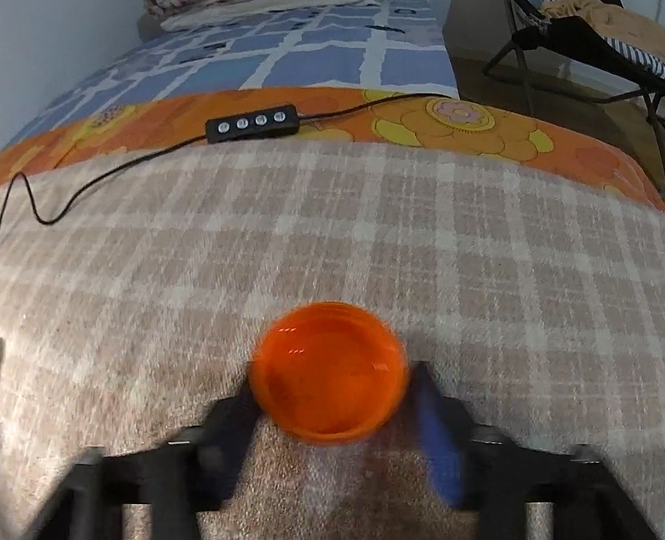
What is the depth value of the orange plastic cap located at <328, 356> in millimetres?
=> 111 mm
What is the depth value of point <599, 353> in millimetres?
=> 118 mm
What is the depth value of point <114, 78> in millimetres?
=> 568 mm
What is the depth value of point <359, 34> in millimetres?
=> 496 mm
